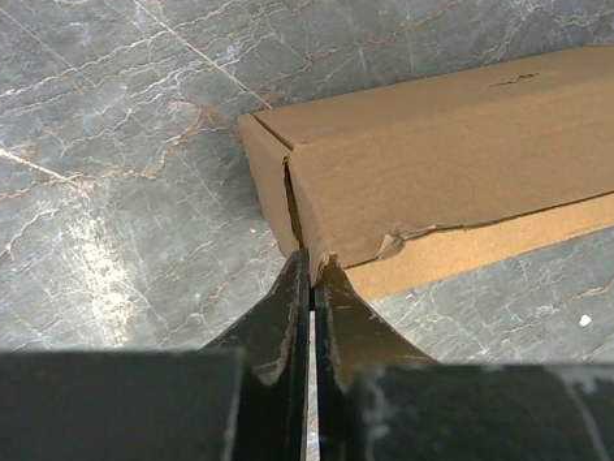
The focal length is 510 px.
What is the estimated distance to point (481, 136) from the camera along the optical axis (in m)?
0.175

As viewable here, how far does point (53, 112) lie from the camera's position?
0.212 m

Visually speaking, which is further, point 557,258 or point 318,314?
point 557,258

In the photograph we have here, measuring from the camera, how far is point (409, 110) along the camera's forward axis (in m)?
0.196

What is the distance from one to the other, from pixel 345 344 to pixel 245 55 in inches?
6.84

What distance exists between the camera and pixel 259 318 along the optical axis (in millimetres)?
97

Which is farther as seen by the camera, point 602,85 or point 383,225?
point 602,85

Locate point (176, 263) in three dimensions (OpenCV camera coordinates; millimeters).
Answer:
(-59, 15, 235)

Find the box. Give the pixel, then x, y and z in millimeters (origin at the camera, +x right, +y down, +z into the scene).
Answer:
(494, 159), at (62, -24, 166)

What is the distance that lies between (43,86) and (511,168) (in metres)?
0.186

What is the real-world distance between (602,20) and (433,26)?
0.324 ft

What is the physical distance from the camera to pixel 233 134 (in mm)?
229

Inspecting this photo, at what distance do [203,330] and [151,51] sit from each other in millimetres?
128

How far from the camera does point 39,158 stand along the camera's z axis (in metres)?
0.214

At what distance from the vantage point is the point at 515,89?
202 millimetres

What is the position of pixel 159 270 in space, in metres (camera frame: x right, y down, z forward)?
(-0.067, 0.018, 0.234)

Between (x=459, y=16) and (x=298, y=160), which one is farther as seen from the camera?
(x=459, y=16)

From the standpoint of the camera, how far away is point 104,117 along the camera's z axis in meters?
0.217
